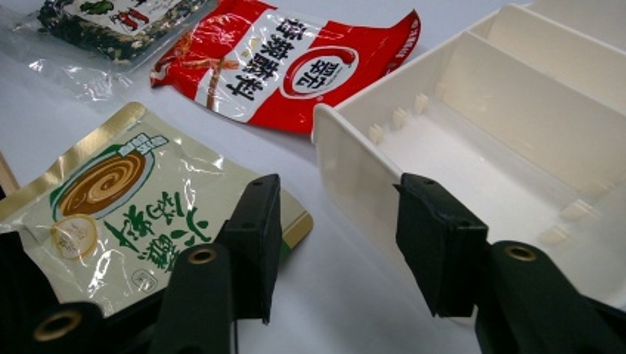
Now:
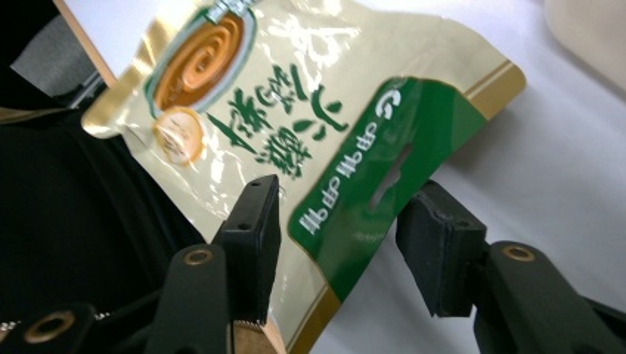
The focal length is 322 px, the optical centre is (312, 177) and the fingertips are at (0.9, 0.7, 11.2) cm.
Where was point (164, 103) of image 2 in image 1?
[67, 210]
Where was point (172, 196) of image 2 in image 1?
[54, 286]
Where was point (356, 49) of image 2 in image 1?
[222, 187]
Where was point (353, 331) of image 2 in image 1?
out of view
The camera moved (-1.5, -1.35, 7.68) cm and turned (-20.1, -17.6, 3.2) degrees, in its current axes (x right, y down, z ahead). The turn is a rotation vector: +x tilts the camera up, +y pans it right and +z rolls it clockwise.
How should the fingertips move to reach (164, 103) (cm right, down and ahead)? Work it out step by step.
Same point in image 1: (67, 210)
Lens distortion: small
Corrected for the turn = (67, 210) rotated by (20.1, 17.6, -3.2) degrees = (193, 108)
Shift in x = 193 − 164 = 29 px
Pixels from centre = 193 − 312 = -119 px
Depth = (focal length × move right − pixels from centre × move ahead) ÷ shift = (322 × (-1.5) − (-119) × 7.68) ÷ 29 = (-483 − (-913.92)) ÷ 29 = 430.92 ÷ 29 = 14.9 cm
Right of the camera = (x − centre x) × depth ÷ focal length = (164 − 312) × 14.9 ÷ 322 = -6.8 cm
Down from the camera = (y − centre y) × depth ÷ focal length = (103 − 177) × 14.9 ÷ 322 = -3.4 cm
Offset = (right, down, depth) − fingertips = (-6.8, -3.4, 14.9) − (0.9, 0.7, 11.2) = (-7.7, -4.1, 3.7) cm
Would closing now pinch that exact spot? no
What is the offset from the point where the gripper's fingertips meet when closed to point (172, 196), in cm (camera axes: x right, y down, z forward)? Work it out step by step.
Same point in image 1: (54, 286)
Lens distortion: small
Corrected for the turn = (54, 286) rotated by (20.1, 17.6, -3.2) degrees = (199, 170)
Shift in x = 199 − 172 = 27 px
Pixels from centre = 199 − 312 = -113 px
Depth = (focal length × move right − pixels from centre × move ahead) ÷ shift = (322 × (-1.5) − (-113) × 7.68) ÷ 27 = (-483 − (-867.84)) ÷ 27 = 384.84 ÷ 27 = 14.3 cm
Right of the camera = (x − centre x) × depth ÷ focal length = (172 − 312) × 14.3 ÷ 322 = -6.2 cm
Down from the camera = (y − centre y) × depth ÷ focal length = (196 − 177) × 14.3 ÷ 322 = 0.8 cm
Offset = (right, down, depth) − fingertips = (-6.2, 0.8, 14.3) − (0.9, 0.7, 11.2) = (-7.1, 0.1, 3.1) cm
Would closing now pinch that exact spot? no
